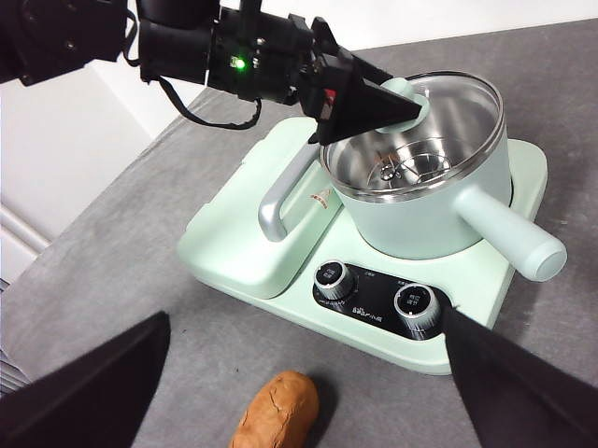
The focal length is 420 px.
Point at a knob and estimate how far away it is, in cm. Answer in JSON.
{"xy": [416, 302], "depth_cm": 34.1}
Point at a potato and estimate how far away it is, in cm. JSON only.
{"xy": [277, 420], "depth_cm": 34.9}
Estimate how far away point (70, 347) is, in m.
0.597
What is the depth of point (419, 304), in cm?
33.9
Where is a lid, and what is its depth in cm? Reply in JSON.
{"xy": [377, 167], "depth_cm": 39.8}
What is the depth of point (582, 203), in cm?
42.2
